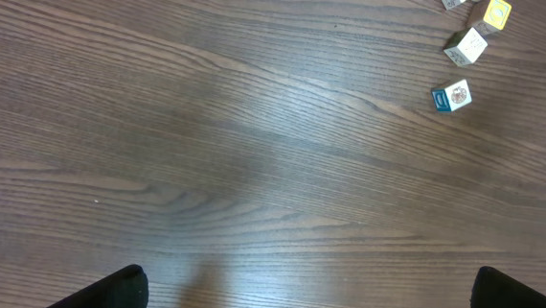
[request] Which one is less far from the gripper tips: the pale wooden cube at 488,20 or the block at 451,95?
[reply] the block
